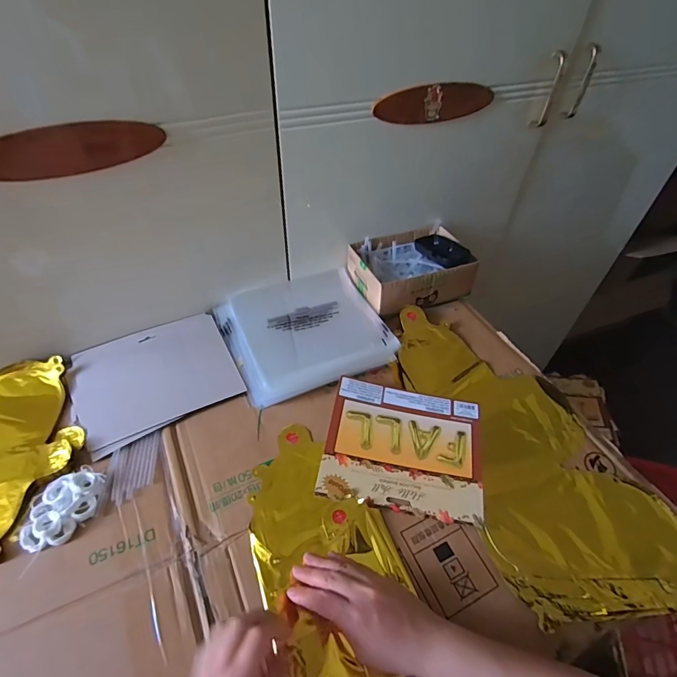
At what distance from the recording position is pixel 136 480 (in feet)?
1.574

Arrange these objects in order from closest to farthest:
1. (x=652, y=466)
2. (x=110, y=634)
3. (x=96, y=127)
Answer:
(x=110, y=634) → (x=96, y=127) → (x=652, y=466)

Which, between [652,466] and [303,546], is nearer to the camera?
[303,546]

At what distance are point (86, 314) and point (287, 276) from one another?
31.4 cm

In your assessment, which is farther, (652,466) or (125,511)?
(652,466)

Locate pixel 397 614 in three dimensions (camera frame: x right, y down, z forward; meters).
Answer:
(0.054, 0.249, 0.365)

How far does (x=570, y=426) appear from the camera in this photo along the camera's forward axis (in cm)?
55.7

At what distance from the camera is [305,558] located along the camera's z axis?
41.8cm

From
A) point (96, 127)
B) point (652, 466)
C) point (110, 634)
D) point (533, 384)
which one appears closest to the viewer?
point (110, 634)

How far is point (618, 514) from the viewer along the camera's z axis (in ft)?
1.579

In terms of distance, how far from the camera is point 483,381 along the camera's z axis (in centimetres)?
59.7

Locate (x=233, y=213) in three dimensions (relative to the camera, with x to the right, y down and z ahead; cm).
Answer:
(-17.5, -20.9, 69.7)

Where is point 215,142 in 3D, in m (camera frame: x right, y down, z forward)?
(-0.189, -0.301, 0.644)

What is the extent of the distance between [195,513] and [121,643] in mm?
124

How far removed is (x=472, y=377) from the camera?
0.607m

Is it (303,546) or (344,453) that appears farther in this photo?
(344,453)

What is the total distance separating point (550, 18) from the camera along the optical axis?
63.4 centimetres

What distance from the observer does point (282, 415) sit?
1.794ft

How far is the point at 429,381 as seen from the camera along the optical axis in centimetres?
61.9

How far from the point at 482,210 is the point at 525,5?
0.330 metres

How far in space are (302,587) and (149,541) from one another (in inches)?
6.84

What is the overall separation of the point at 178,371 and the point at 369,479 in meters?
0.313

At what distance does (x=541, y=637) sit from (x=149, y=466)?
458 mm
